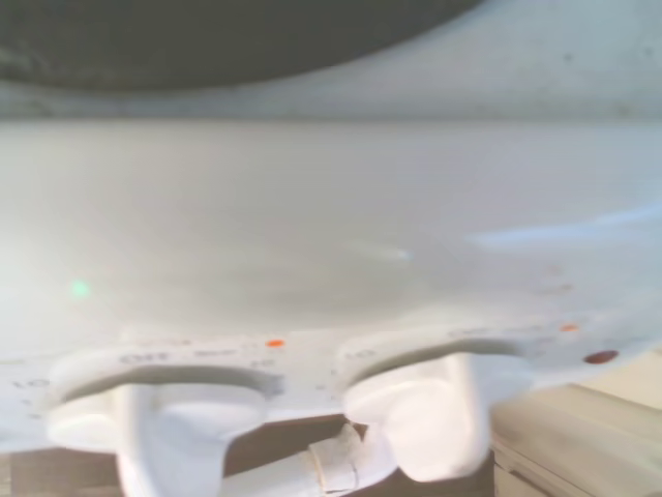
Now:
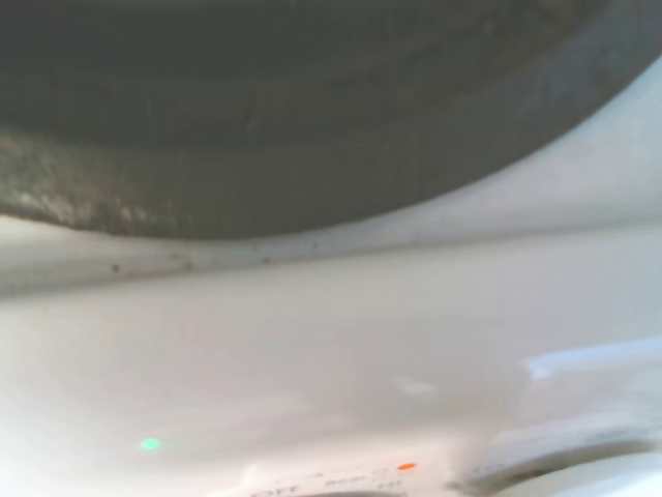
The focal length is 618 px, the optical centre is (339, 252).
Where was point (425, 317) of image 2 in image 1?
[293, 188]
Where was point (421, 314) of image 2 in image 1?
[290, 185]
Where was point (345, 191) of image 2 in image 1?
[224, 52]
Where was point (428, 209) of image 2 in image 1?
[311, 84]
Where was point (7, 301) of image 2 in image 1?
out of view
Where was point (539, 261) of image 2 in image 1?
[412, 146]
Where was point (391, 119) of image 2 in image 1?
out of view
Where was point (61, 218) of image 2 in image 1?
out of view
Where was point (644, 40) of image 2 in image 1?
out of view
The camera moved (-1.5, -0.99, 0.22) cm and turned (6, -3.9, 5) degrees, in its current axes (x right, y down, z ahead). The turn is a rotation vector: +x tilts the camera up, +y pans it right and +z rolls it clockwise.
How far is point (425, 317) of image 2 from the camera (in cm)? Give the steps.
Match in image 1: (293, 188)
Lens distortion: small
Without the rotation = (293, 188) rotated by (-6, 3.9, -5) degrees = (333, 255)
Parallax in x = 333 - 425 = -92 px
Pixels from centre = 333 - 339 = -6 px
Depth = (focal length * move right - pixels from centre * move ahead) / parallax = (618 * (-1.5) - (-6) * 0.22) / (-92) = (-927 - (-1.32)) / (-92) = -925.68 / (-92) = 10.1 cm
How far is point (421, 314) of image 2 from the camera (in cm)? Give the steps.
Match in image 1: (290, 185)
Lens distortion: small
Without the rotation = (290, 185) rotated by (-6, 3.9, -5) degrees = (330, 253)
Parallax in x = 330 - 421 = -91 px
Pixels from centre = 330 - 339 = -9 px
Depth = (focal length * move right - pixels from centre * move ahead) / parallax = (618 * (-1.5) - (-9) * 0.22) / (-91) = (-927 - (-1.98)) / (-91) = -925.02 / (-91) = 10.2 cm
